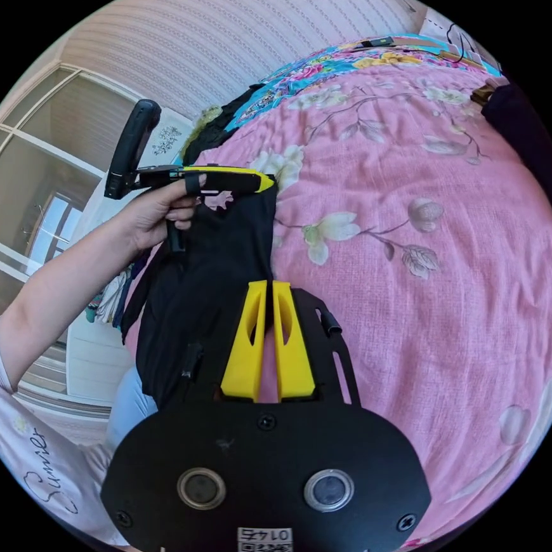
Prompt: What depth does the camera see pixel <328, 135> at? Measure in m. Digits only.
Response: 0.222

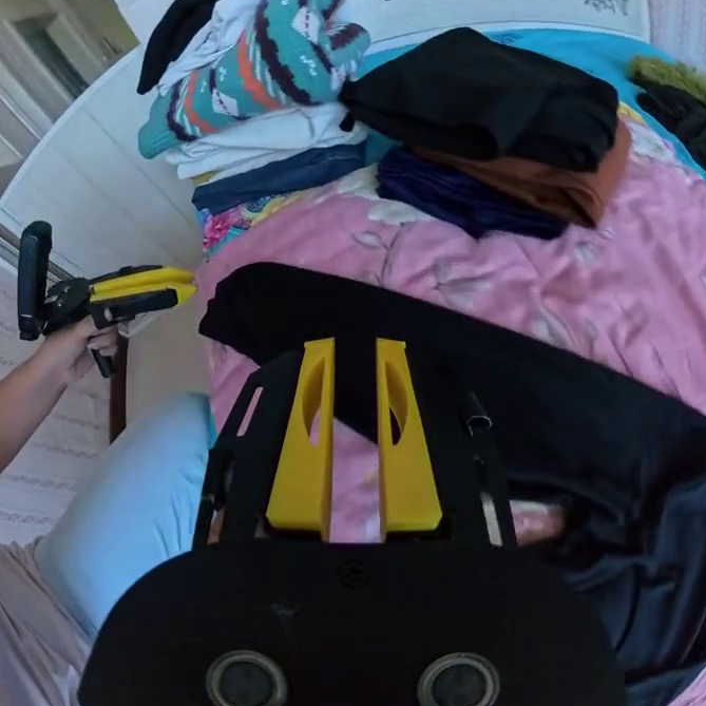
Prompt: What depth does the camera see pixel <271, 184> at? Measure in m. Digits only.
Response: 0.479

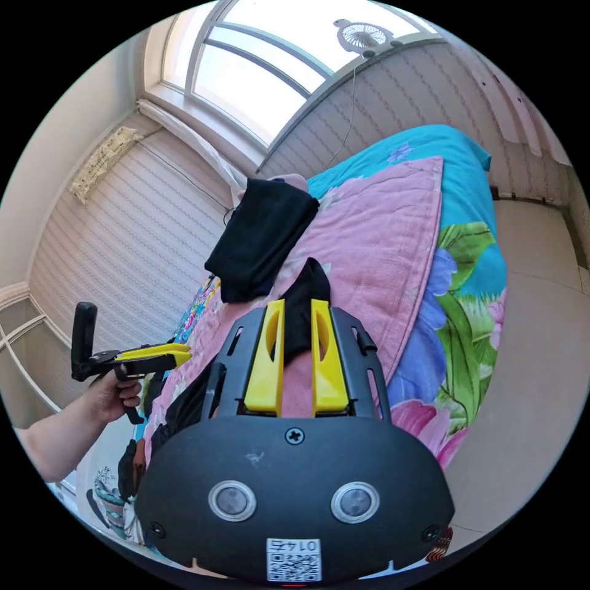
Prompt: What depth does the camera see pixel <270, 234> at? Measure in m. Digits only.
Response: 0.437

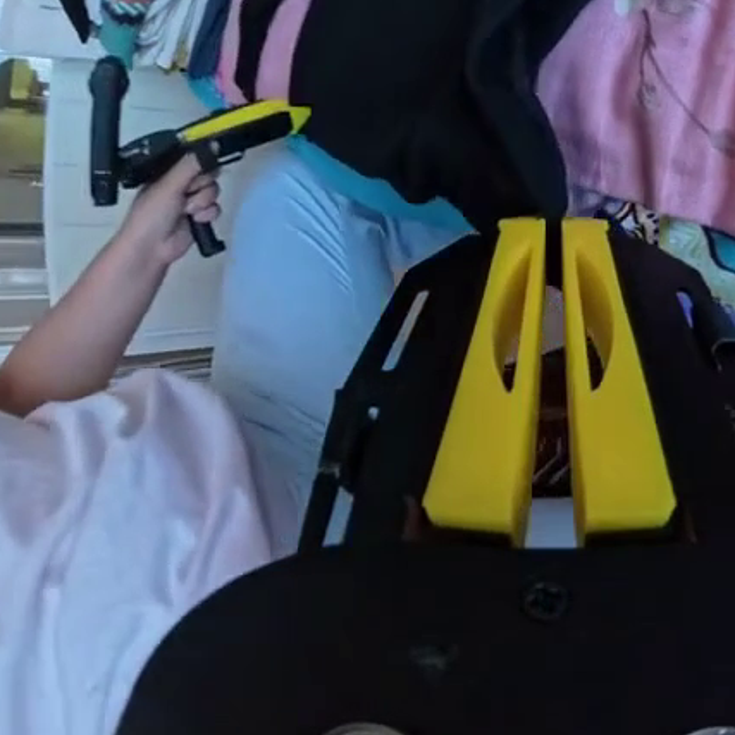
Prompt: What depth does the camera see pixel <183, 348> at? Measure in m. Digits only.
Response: 1.769

